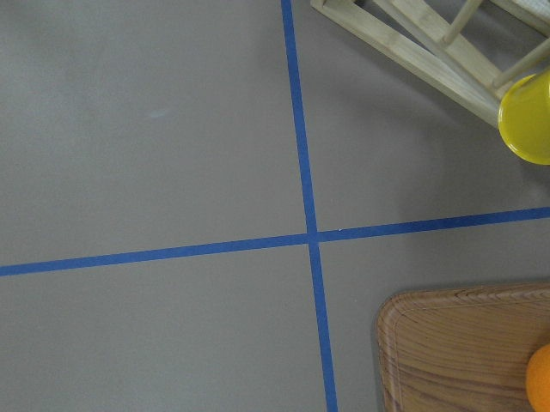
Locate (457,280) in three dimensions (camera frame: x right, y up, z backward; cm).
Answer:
(17.1, -6.8, -37.3)

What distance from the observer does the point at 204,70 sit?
1.324 ft

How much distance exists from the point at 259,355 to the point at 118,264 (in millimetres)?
167

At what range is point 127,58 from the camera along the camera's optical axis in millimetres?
411

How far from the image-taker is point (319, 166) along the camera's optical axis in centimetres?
38.9

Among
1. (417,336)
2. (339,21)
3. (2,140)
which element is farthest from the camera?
(2,140)

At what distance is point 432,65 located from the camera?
0.37 metres

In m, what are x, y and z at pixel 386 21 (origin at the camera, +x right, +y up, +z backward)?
(0.109, 0.184, -0.391)

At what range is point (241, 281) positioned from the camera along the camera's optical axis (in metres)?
0.39

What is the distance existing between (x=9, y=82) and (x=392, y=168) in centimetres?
40.8

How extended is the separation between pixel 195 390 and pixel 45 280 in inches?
7.47

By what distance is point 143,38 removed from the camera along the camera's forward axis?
41.1cm

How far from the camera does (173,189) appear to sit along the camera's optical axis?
1.312 ft

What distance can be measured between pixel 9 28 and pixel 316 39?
327mm

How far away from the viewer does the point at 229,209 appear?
0.39 m

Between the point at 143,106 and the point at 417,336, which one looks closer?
the point at 417,336

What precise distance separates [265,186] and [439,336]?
211 millimetres

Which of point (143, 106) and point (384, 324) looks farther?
point (143, 106)

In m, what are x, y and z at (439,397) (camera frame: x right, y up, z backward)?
(0.146, -0.169, -0.353)

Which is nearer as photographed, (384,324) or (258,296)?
(384,324)

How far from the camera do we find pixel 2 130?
41.9cm

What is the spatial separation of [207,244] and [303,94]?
17.6cm

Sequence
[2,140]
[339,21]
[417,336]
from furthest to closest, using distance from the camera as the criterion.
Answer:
[2,140] → [339,21] → [417,336]
